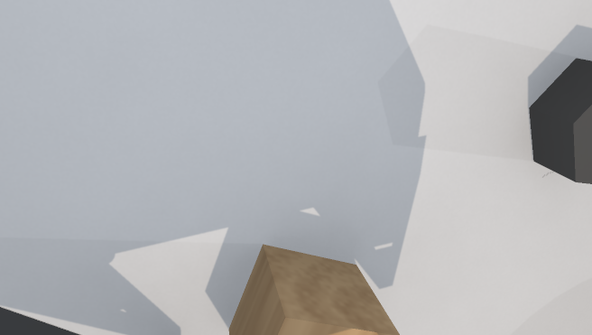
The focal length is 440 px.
Can you tell how far the spot at pixel x=432, y=171 is from the camera?
(A) 107 mm
(B) 56 mm
(C) 29 mm
-> (A)
What depth would a depth sensor at the camera report for the spot at pixel x=455, y=175?
(A) 109 mm
(B) 55 mm
-> (A)
Along the viewing direction, how far away is the spot at pixel x=558, y=177?
(A) 54 mm
(B) 117 mm
(C) 24 mm
(D) 11 mm
-> (B)
The block at x=309, y=328 — depth?
(A) 133 mm
(B) 83 mm
-> (B)
Distance of the spot at pixel x=521, y=60 from camera < 69 mm?
(A) Yes
(B) No
-> (B)
Please tell me the depth of the spot at pixel x=462, y=331 as seen from the camera.
(A) 131 mm
(B) 74 mm
-> (A)
